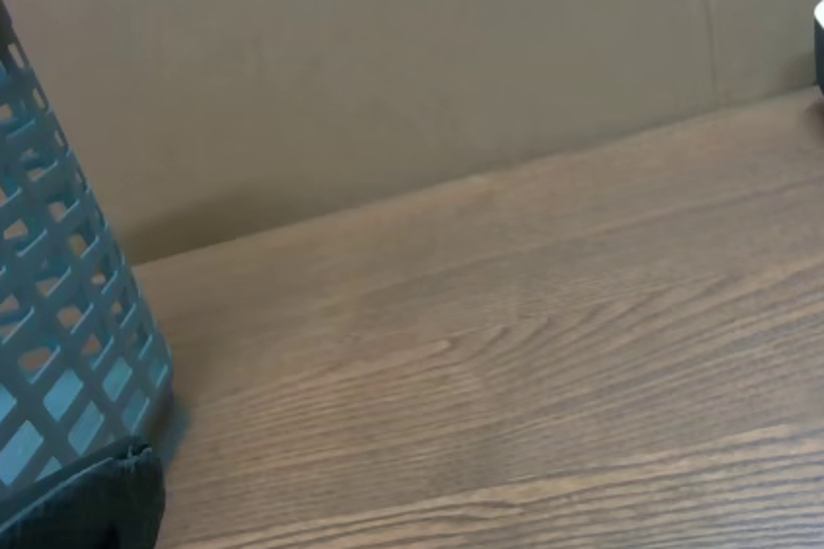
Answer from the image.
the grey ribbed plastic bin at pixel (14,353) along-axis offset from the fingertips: 15.0 centimetres.
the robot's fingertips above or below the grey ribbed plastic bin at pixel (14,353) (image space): Below.
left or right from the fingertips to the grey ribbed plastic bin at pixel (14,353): Left.
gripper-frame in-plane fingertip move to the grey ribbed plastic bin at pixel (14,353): Left by 20.3 centimetres and down by 8.6 centimetres.
